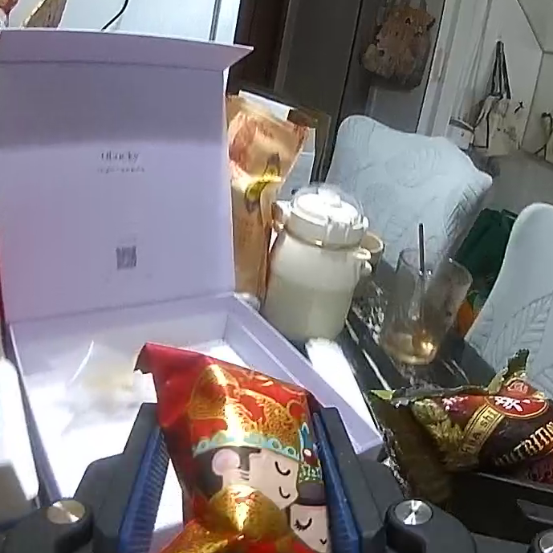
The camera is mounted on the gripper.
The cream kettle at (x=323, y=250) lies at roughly 472 mm from the camera.
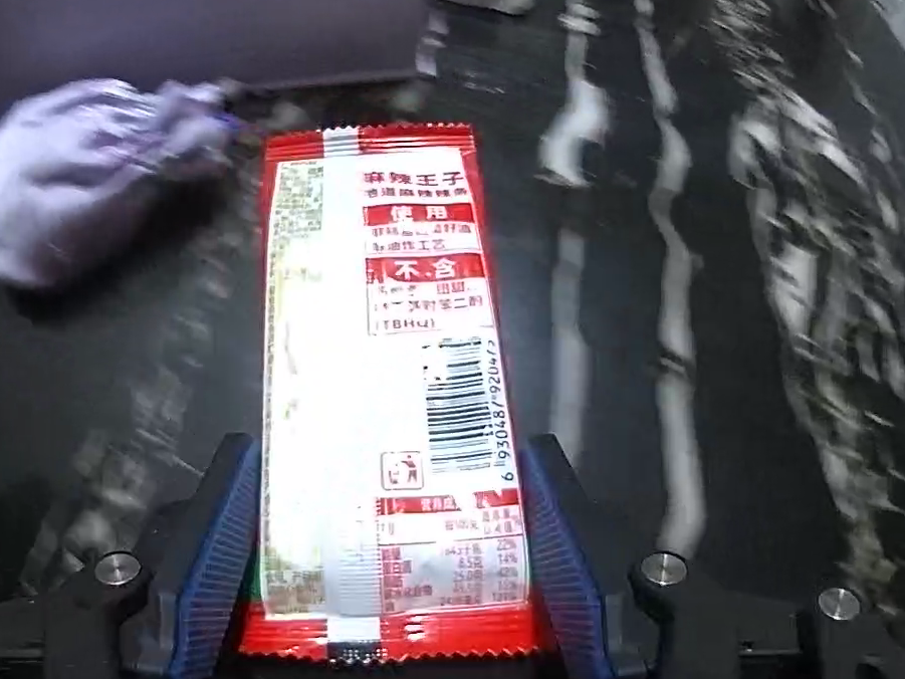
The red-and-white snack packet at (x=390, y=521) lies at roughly 105 mm from the camera.
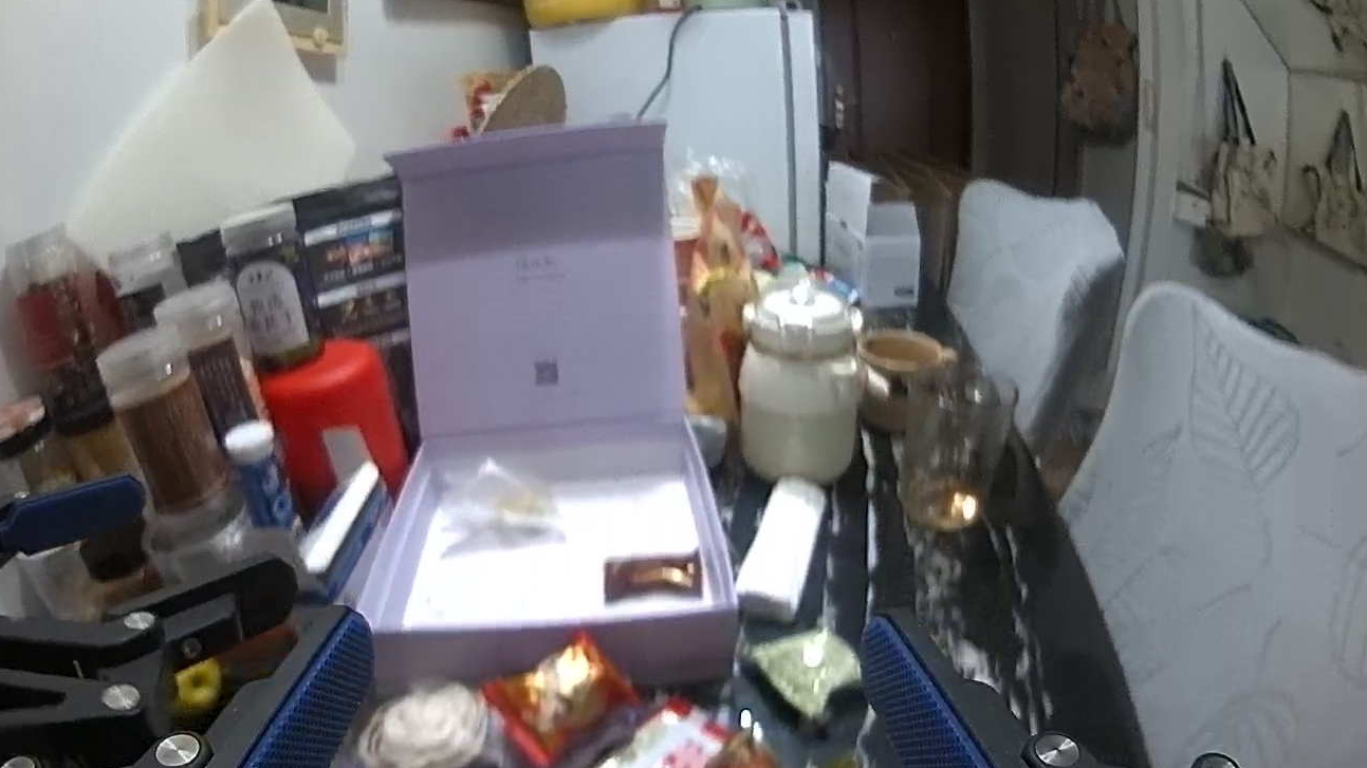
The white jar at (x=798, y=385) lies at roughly 467 mm from the camera.
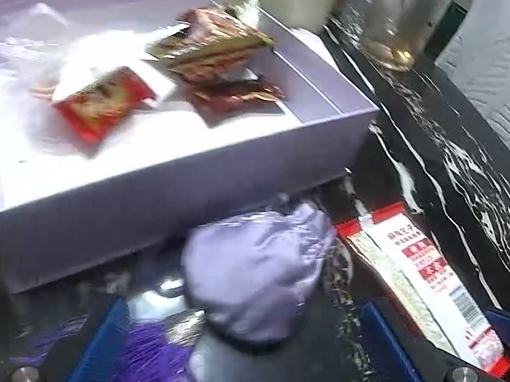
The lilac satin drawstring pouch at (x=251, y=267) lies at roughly 161 mm from the camera.
